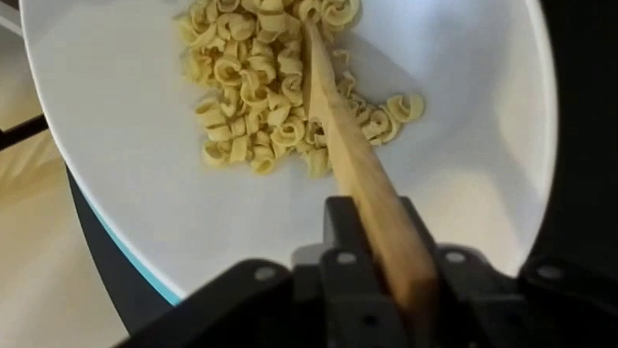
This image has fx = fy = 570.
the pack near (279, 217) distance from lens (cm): no pack in this image
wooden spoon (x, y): (361, 165)
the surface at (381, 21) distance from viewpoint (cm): 37.6
